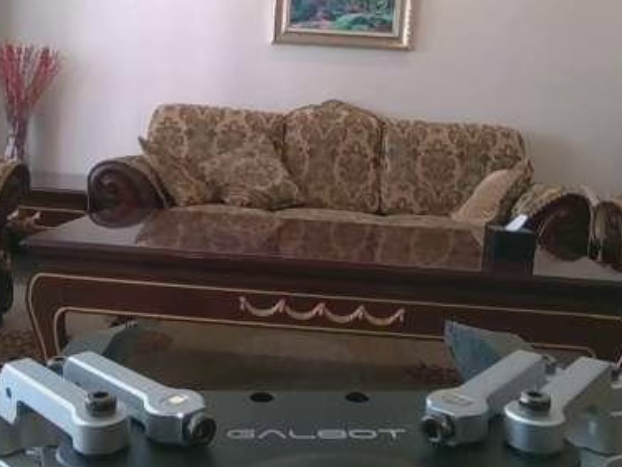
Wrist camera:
Prompt: Given the surface at 497,282 and the surface at 500,78, return the one closer to the camera.
Response: The surface at 497,282.

Prompt: How far does the camera sit from the surface at 389,247, in meters? Round it.
Response: ~2.0 metres.

Prompt: Need depth of the surface at 267,126 from the camera. I need it in meters. Round it.
Response: ~3.5 metres.

Prompt: Tell me the distance between the surface at 621,227 and the surface at 389,247. I need it in meters. Round it.
Response: ~1.2 metres.

